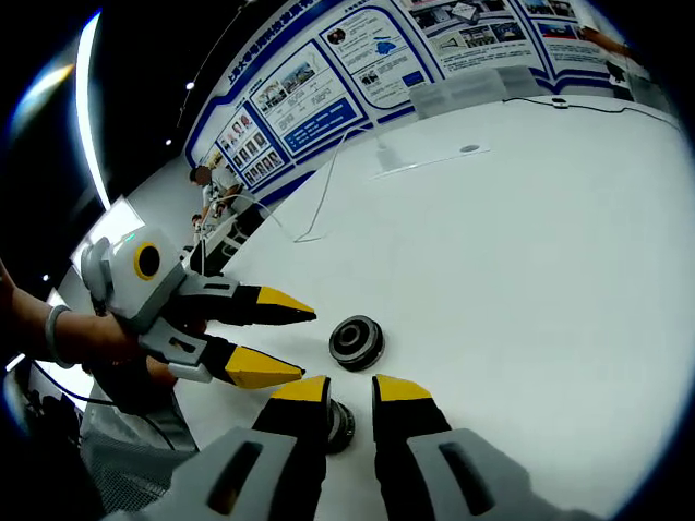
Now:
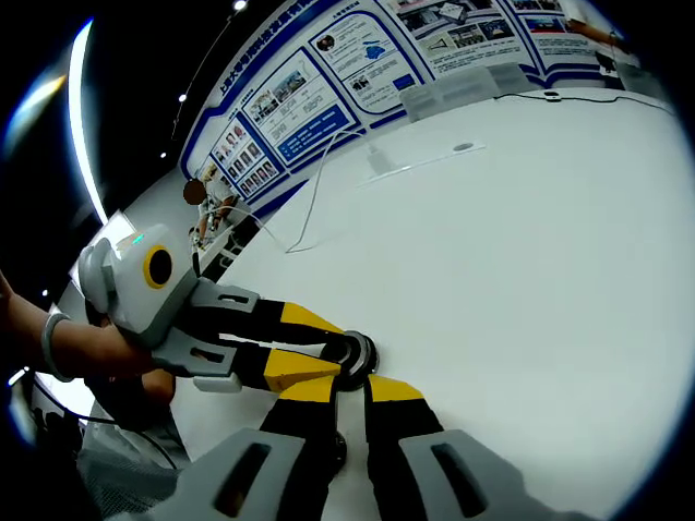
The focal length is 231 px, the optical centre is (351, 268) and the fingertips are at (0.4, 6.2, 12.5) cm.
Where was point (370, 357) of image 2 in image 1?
[377, 340]
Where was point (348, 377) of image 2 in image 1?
[355, 359]
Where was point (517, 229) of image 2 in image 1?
[517, 229]
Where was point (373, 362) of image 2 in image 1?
[380, 344]
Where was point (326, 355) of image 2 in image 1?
[336, 338]
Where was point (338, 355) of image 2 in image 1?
[348, 337]
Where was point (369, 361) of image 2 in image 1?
[376, 343]
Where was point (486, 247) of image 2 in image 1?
[487, 245]
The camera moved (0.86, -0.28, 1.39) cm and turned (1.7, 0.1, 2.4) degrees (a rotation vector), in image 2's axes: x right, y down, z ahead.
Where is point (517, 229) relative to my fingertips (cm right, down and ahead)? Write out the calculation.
In image 1: (517, 229)
Lens distortion: too large to triangulate
Depth ≈ 16.2 cm
Right of the camera ≈ 14.6 cm
Down from the camera ≈ -3.4 cm
From the fingertips = (right, down, depth) - fingertips = (14.6, -3.4, 16.2) - (0.4, 6.2, 12.5) = (14.2, -9.6, 3.7) cm
If I closed now, would that point be between the fingertips? no
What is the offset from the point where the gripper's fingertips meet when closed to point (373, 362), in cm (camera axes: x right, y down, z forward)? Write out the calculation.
In image 1: (380, 344)
Lens distortion: too large to triangulate
Depth ≈ 14.6 cm
Right of the camera ≈ 1.5 cm
Down from the camera ≈ 6.4 cm
From the fingertips = (right, down, depth) - fingertips = (1.5, 6.4, 14.6) - (0.4, 6.2, 12.5) = (1.1, 0.2, 2.1) cm
If I closed now, would that point be between the fingertips? no
